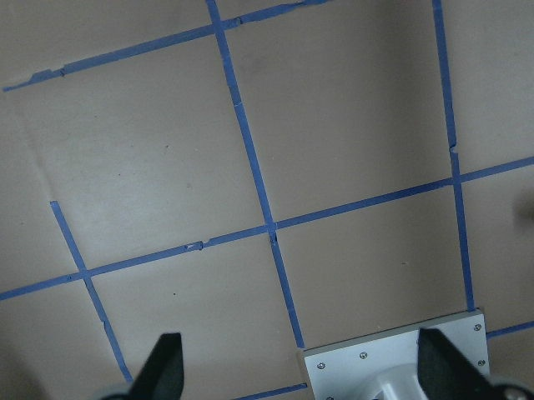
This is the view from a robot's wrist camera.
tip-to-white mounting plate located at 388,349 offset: right 152 mm, then down 190 mm, then forward 357 mm
